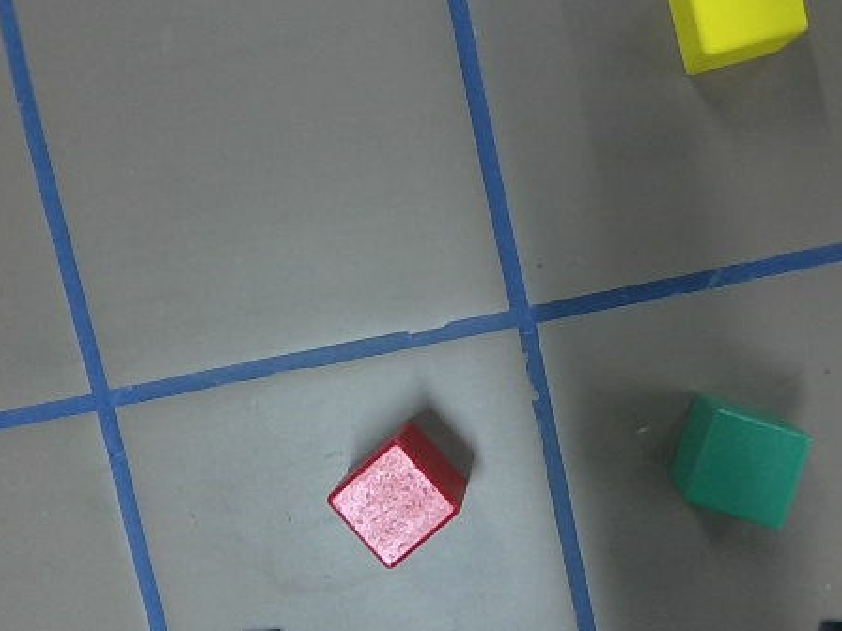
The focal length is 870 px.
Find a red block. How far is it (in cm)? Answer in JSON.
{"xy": [403, 496], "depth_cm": 42.6}
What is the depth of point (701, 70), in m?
0.444
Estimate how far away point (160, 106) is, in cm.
46.3
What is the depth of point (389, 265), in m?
0.467
